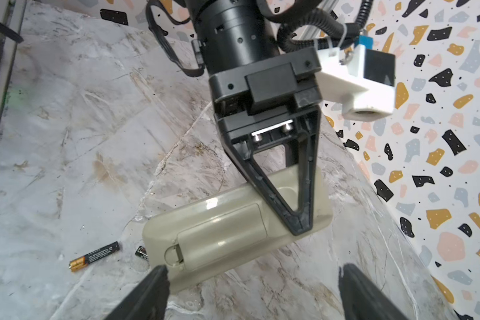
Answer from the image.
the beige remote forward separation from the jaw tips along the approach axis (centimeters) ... 5
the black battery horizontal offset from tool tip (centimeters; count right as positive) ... -16
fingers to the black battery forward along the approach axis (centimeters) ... 10
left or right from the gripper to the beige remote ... left
